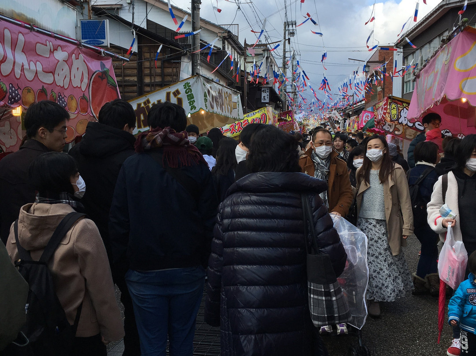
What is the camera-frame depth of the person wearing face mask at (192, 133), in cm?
728.9
